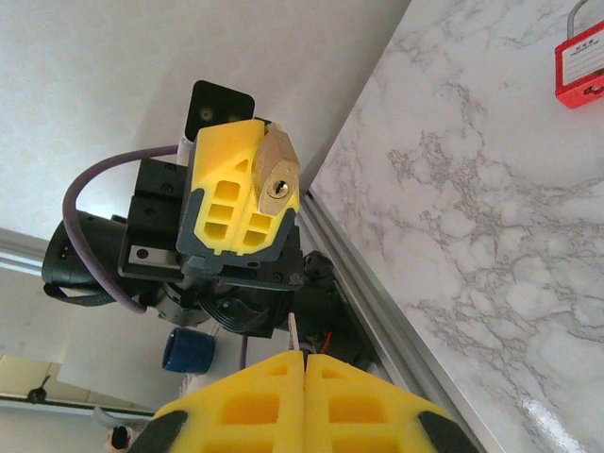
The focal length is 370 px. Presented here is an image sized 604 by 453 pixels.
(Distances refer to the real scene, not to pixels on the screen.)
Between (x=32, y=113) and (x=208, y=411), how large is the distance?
2.107ft

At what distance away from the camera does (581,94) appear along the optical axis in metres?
0.250

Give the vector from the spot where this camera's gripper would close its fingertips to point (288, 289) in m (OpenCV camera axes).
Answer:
(-0.008, -0.001, 0.125)

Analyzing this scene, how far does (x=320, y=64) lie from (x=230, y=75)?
148 mm

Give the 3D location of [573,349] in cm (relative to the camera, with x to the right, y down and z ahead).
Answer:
(15.9, 7.0, 21.5)

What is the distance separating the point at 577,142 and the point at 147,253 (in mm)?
287

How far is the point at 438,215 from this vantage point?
1.135 ft

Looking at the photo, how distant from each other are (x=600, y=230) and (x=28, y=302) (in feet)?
6.653

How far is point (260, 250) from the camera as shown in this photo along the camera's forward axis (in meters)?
0.187

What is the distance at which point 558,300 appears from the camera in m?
0.231

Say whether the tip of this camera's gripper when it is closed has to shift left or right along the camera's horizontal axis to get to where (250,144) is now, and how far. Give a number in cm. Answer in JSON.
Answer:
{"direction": "left", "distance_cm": 2.2}

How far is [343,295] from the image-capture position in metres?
0.437

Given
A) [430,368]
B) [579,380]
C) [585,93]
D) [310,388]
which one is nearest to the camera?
[310,388]

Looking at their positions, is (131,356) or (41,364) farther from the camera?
(41,364)

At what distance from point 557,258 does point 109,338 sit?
73.77 inches

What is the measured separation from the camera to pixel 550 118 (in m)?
0.276

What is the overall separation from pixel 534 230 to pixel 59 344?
2.109m

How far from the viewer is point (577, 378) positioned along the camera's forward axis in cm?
20.9

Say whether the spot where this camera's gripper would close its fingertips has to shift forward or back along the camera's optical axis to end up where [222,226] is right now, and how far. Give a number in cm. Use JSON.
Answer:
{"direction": "forward", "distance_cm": 8.4}

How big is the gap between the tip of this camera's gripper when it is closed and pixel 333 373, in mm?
16

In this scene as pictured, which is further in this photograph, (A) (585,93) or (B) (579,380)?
(A) (585,93)

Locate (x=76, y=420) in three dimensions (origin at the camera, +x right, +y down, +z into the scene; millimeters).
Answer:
(-1565, 1329, 2560)

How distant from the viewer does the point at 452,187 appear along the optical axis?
1.122ft

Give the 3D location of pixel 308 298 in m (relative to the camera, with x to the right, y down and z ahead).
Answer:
(0.007, 0.077, 0.413)

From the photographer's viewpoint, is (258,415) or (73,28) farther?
(73,28)

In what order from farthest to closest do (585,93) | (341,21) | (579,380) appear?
(341,21), (585,93), (579,380)

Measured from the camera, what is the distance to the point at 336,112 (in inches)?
25.84
